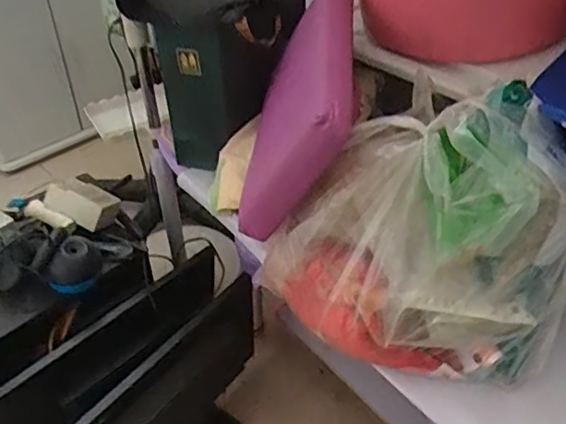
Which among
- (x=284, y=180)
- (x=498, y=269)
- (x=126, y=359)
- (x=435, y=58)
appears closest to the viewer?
(x=498, y=269)

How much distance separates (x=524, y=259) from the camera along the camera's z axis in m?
0.692

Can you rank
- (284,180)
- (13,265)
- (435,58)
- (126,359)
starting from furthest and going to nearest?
(126,359), (13,265), (435,58), (284,180)

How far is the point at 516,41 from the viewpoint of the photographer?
0.909m

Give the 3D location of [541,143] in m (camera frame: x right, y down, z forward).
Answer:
(0.291, -0.077, 0.686)

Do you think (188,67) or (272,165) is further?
(188,67)

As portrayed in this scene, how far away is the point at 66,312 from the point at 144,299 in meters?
0.141

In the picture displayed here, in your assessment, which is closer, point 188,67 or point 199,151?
point 188,67

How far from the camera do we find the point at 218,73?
40.15 inches

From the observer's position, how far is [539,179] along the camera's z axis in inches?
25.42

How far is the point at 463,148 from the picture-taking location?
0.656m

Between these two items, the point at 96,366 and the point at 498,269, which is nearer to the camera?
the point at 498,269

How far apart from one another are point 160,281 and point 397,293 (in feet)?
1.940

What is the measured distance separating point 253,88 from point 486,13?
39.6 cm

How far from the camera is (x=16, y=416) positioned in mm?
1102

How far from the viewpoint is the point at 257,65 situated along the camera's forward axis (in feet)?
3.383

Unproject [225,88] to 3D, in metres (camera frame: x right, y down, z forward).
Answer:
(-0.097, -0.208, 1.036)

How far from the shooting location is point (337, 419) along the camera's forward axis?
1346 millimetres

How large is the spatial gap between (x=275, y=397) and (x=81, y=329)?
493 millimetres

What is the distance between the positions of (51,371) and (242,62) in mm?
632

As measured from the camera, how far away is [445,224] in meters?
0.682

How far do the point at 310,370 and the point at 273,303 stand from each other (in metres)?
0.174

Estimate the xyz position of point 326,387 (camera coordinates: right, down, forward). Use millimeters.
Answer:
(98, 398, 1383)
